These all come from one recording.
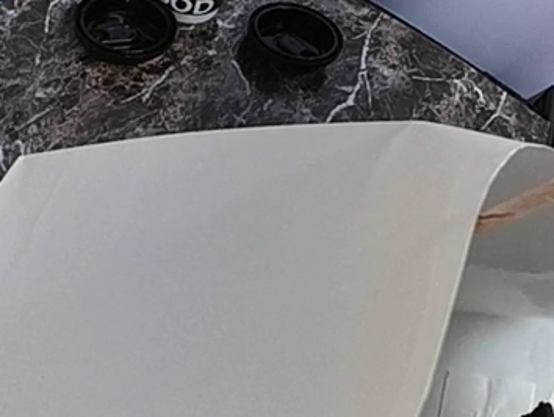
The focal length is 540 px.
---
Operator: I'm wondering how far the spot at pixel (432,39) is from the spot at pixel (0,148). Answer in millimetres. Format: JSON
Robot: {"estimate_mm": 476}
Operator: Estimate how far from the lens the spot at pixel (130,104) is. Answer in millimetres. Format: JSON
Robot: {"estimate_mm": 416}
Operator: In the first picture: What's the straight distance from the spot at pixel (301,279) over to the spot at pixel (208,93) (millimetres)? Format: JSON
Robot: {"estimate_mm": 329}
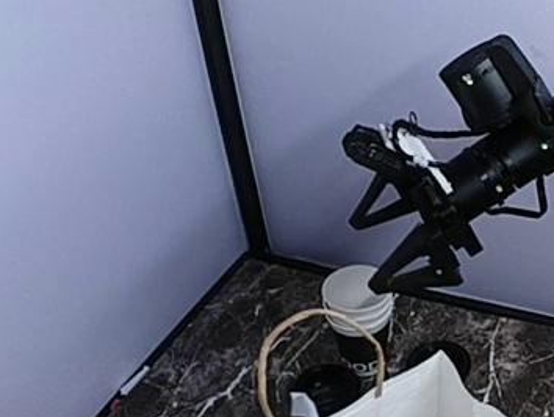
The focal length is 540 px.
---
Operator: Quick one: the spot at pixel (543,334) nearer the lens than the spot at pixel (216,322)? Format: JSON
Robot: {"estimate": true}
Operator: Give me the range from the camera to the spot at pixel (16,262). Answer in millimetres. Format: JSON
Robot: {"estimate_mm": 626}
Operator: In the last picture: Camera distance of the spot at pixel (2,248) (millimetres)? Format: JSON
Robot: {"estimate_mm": 607}
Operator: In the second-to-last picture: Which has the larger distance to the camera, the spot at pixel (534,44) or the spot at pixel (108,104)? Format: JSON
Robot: {"estimate": "spot at pixel (534,44)"}
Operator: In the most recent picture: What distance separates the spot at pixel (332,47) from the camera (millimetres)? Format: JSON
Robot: {"estimate_mm": 772}
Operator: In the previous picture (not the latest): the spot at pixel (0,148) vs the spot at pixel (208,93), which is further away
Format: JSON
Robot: {"estimate": "spot at pixel (208,93)"}
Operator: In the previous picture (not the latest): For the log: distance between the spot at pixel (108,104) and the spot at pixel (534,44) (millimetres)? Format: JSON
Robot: {"estimate_mm": 498}
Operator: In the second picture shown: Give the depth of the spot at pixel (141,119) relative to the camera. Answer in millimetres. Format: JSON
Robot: {"estimate_mm": 777}
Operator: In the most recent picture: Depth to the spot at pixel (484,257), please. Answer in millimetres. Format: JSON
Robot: {"estimate_mm": 819}
